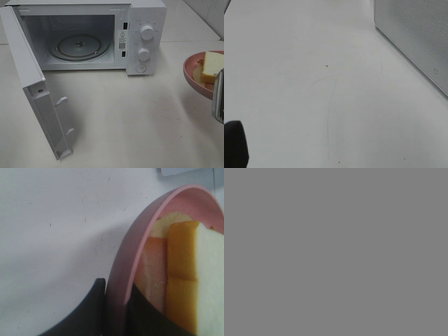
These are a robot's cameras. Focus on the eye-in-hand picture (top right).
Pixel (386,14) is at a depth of 48.3 centimeters.
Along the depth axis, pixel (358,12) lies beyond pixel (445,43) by 22.4 centimeters.
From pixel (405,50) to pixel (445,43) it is 11.6 centimeters.
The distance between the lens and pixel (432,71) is 42.8 centimeters.
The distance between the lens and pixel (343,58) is 50.3 centimeters.
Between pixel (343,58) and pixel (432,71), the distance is 16.4 centimeters.
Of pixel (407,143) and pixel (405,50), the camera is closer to pixel (407,143).
